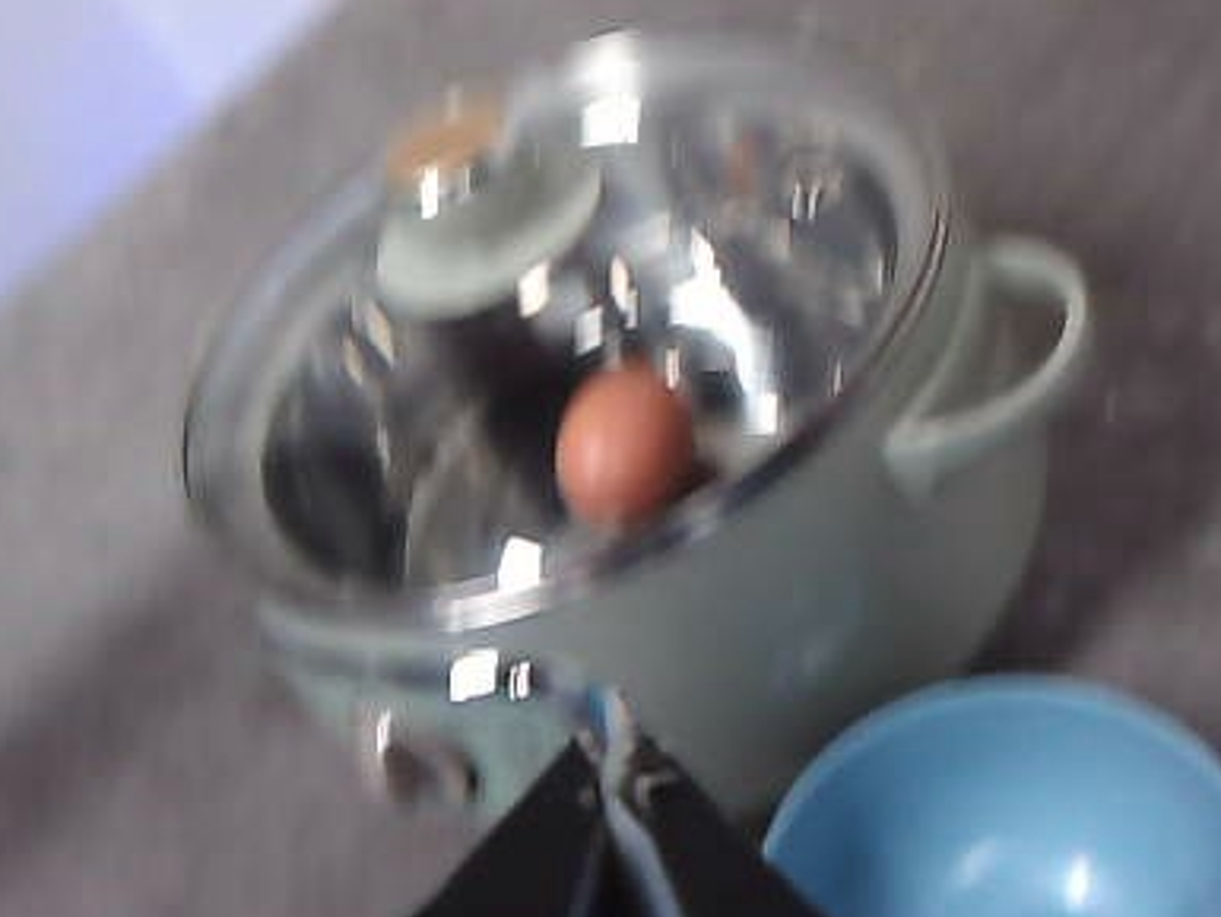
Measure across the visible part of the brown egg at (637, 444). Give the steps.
Physical span ≈ 4.3 cm
Edges: (556, 444), (692, 444)
Apparent span = 692 − 556 = 136 px
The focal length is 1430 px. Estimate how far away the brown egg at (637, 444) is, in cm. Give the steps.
Distance = focal length × physical span ÷ apparent span = 1430 × 4.3 ÷ 136 = 45.2 cm
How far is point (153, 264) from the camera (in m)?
0.836
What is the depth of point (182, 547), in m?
0.642
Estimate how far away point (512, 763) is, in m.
0.364
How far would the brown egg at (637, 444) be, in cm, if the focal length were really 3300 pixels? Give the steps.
Distance = focal length × physical span ÷ apparent span = 3300 × 4.3 ÷ 136 = 104.3 cm
